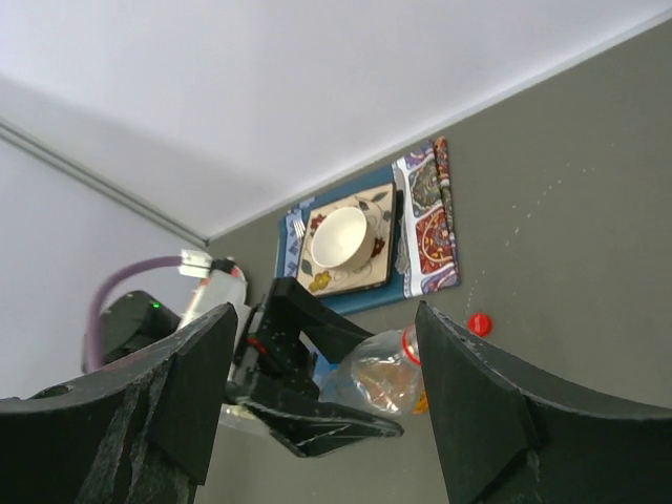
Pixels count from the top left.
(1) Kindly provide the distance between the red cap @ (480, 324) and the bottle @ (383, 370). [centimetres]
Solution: 30.2 cm.
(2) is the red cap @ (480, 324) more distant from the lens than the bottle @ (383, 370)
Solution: Yes.
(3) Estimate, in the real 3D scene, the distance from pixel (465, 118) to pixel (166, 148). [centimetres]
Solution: 63.4 cm.
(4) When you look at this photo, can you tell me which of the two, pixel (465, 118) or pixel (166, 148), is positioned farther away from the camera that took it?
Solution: Pixel (166, 148).
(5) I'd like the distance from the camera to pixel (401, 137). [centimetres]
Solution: 83.3 cm.
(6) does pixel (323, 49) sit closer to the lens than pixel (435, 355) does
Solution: No.
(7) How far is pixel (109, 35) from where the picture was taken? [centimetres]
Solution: 69.6 cm.
